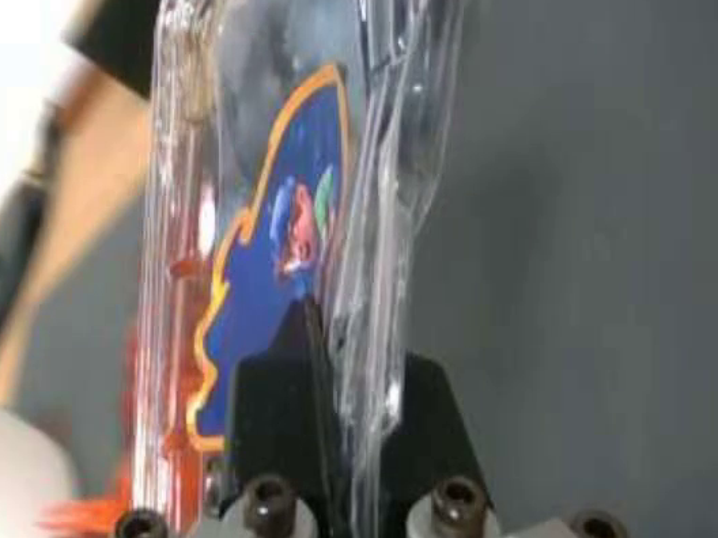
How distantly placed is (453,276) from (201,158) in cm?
11.7

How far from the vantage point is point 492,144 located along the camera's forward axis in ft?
0.848

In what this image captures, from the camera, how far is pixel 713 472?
17.1 centimetres

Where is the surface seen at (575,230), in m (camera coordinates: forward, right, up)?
(0.221, 0.068, 0.009)

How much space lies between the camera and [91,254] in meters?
0.541

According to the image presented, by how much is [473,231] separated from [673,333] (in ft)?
0.256

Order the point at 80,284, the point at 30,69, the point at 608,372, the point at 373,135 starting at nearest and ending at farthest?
the point at 373,135 < the point at 608,372 < the point at 80,284 < the point at 30,69

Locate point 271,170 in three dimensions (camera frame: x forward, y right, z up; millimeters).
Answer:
(147, -20, 16)

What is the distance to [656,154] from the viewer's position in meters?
0.212

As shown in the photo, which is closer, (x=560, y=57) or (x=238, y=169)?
(x=238, y=169)

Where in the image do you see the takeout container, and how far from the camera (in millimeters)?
[295, 152], 143 millimeters

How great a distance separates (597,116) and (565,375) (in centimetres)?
6.8

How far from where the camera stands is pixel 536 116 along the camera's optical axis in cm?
24.8

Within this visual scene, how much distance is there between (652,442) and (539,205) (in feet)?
0.241

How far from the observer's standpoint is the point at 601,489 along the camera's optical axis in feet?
0.615

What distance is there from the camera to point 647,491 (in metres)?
0.179

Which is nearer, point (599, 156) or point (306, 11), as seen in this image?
point (306, 11)

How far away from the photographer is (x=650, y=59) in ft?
0.736
